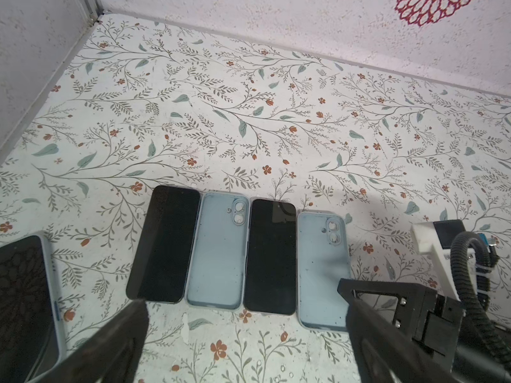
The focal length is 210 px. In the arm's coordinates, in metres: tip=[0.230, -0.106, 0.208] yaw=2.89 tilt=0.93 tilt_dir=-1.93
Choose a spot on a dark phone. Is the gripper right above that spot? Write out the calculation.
Dark phone: at (270, 294)
Spot straight below the gripper: (222, 306)
Offset right in the picture ≈ 0.062 m
Offset up in the picture ≈ 0.012 m
Picture right, in the arm's axes = (cos(yaw), sin(yaw)) = (cos(2.89), sin(2.89)) = (-0.969, 0.249)
Picture up, in the arm's axes = (-sin(yaw), cos(yaw)) = (-0.249, -0.969)
Move = offset right × picture right + offset up × picture up = 0.062 × (-0.969, 0.249) + 0.012 × (-0.249, -0.969) = (-0.063, 0.004) m
New position = tip + move = (0.230, -0.106) + (-0.063, 0.004) = (0.167, -0.102) m
Length of the move = √((-0.063)² + 0.004²) = 0.063 m
Lined up (within 0.02 m)? 0.063 ≥ 0.02, so no
